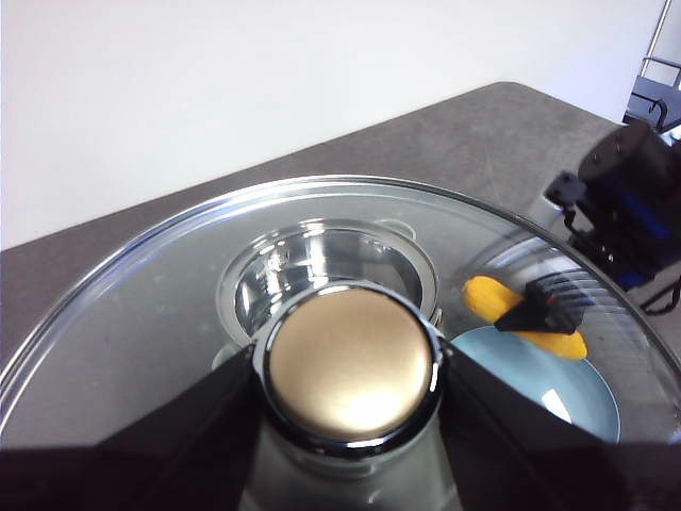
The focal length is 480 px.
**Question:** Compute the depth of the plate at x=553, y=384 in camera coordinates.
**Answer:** Around 20.4in

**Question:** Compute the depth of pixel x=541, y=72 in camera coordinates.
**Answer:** Around 50.3in

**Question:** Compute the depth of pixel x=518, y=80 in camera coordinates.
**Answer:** Around 49.1in

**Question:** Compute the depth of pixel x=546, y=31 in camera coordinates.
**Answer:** Around 47.2in

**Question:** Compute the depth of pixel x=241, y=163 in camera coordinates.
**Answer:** Around 37.5in

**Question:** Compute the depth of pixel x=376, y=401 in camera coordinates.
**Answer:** Around 3.7in

